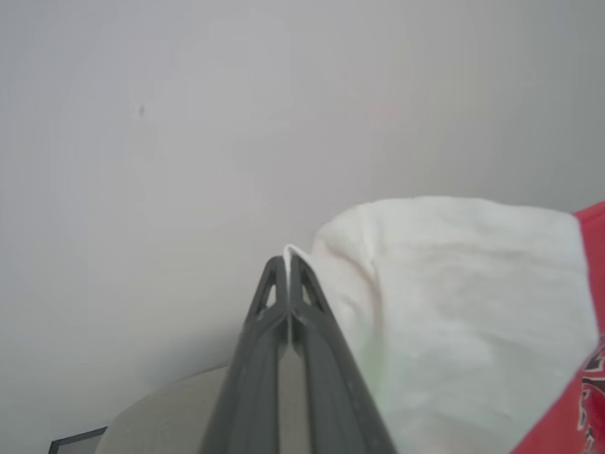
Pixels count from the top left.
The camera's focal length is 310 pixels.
Along the viewing direction, how far away is pixel (476, 161)? Answer: I'd say 42.9 cm.
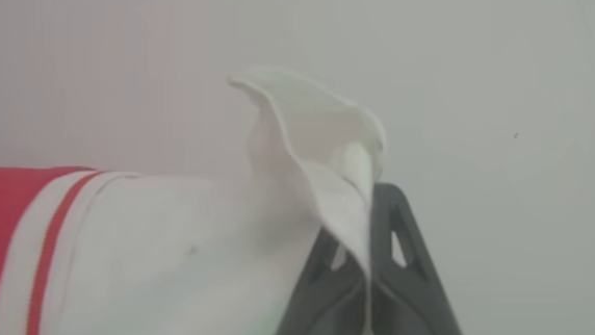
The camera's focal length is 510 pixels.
Along the viewing direction, how far away is pixel (555, 157)? Answer: I'd say 30.8 cm.
